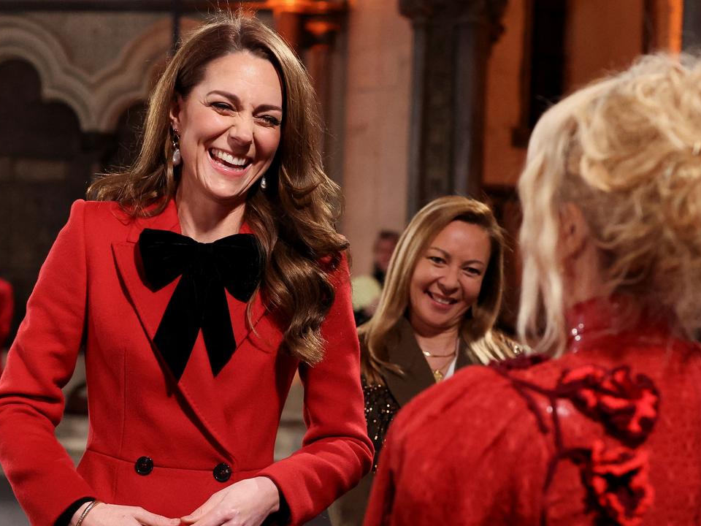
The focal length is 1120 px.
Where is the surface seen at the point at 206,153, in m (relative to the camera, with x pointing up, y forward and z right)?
(0.20, 2.08, -0.27)

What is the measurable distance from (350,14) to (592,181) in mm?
9616

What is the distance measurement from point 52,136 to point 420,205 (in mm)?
4441

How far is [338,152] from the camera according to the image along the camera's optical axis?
10815mm

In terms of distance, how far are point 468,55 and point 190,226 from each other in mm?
7936

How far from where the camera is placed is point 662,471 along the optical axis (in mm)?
1254

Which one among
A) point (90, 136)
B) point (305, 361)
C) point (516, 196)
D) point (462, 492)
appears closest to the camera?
point (462, 492)

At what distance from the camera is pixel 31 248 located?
11.9 metres

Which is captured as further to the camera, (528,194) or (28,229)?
(28,229)

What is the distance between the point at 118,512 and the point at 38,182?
10645 millimetres

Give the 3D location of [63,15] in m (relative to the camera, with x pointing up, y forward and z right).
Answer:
(2.51, 11.39, -2.92)

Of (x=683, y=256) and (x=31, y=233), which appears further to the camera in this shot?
(x=31, y=233)

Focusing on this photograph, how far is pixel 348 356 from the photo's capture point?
2.14m

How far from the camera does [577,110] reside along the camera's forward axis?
128 cm

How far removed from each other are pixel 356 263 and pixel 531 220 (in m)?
9.08

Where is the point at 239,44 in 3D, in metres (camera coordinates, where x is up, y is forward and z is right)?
(0.41, 2.11, -0.21)

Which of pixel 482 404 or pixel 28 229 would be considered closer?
pixel 482 404

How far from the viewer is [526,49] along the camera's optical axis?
11690 mm

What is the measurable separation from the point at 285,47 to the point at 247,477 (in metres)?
0.82

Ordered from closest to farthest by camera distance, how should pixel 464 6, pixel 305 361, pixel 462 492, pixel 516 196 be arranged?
pixel 462 492
pixel 516 196
pixel 305 361
pixel 464 6

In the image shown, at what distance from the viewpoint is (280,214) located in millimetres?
2213

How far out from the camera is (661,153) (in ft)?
3.95

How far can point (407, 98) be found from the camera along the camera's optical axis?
33.7 ft
